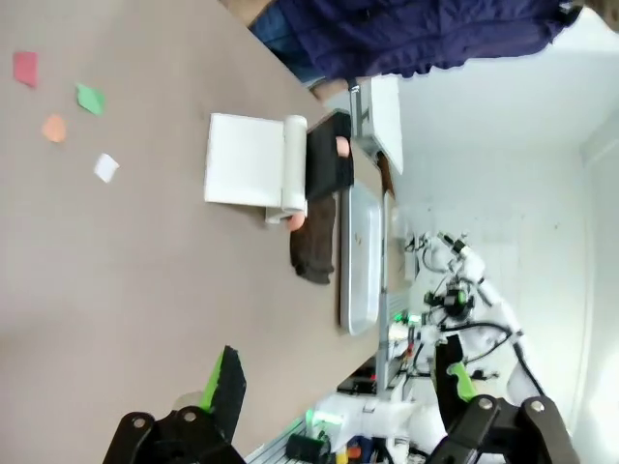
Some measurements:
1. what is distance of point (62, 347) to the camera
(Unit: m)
0.206 metres
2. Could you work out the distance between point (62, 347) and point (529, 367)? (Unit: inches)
41.5 inches
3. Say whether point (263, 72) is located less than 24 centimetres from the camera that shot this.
no
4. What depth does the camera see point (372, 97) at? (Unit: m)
1.156 metres
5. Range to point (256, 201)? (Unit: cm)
38.3 centimetres
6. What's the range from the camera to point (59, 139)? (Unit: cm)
20.9 centimetres
